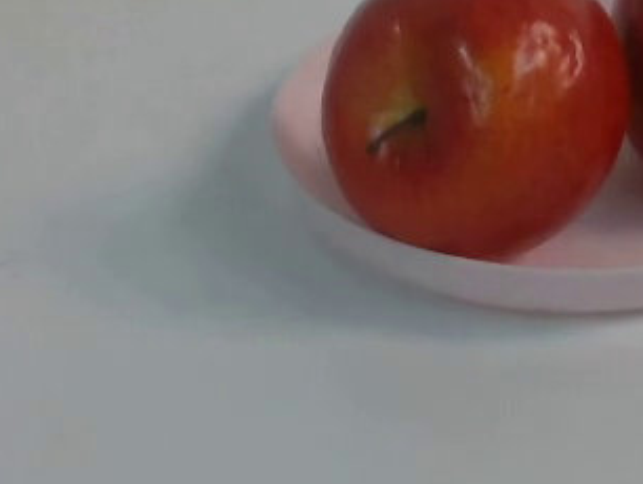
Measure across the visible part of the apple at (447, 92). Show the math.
True size ≈ 7.7 cm
Edge pixels: (330, 63), (623, 137)
Apparent size = √((623 - 330)² + (137 - 63)²) = 302 px
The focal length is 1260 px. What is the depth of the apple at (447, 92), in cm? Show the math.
Distance = focal length · true size / apparent size = 1260 · 7.7 / 302 = 32.1 cm
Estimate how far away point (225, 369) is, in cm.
34.3
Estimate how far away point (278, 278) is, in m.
0.37
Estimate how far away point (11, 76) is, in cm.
48.0
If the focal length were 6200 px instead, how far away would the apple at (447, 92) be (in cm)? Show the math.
Distance = focal length · true size / apparent size = 6200 · 7.7 / 302 = 158.1 cm
